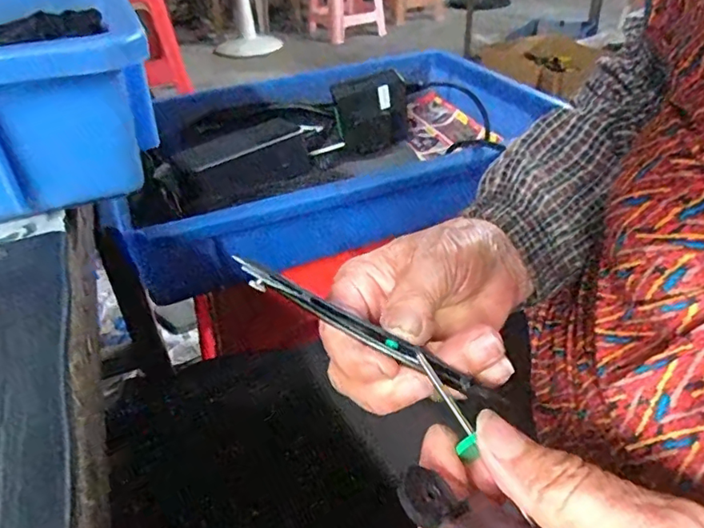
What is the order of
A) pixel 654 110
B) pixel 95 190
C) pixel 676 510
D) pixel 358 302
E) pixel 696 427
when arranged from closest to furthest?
1. pixel 676 510
2. pixel 696 427
3. pixel 358 302
4. pixel 95 190
5. pixel 654 110

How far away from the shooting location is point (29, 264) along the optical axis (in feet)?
0.69

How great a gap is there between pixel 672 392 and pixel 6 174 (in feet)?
0.95

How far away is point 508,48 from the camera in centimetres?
244.5

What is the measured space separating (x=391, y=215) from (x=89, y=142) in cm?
25.7

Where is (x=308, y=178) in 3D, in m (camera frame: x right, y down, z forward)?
(-0.048, -0.094, 0.589)

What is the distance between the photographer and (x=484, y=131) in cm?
62.9

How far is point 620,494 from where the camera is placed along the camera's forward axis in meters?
0.13

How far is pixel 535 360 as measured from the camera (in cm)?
31.7

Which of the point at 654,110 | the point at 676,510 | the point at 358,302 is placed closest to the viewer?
the point at 676,510

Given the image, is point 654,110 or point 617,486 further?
point 654,110

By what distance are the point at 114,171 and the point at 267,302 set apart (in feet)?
0.86

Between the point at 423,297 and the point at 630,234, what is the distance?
3.31 inches

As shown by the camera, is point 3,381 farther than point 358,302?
No

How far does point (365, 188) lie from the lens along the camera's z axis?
0.42 meters

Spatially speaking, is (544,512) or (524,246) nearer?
(544,512)

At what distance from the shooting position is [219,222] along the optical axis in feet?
1.25

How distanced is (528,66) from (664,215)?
7.268 feet

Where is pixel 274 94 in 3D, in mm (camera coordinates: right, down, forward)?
(-90, -198, 622)

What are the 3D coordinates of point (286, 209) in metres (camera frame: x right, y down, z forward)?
(-0.048, -0.041, 0.396)

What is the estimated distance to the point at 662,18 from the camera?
24.6 cm

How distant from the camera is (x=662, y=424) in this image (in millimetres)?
200
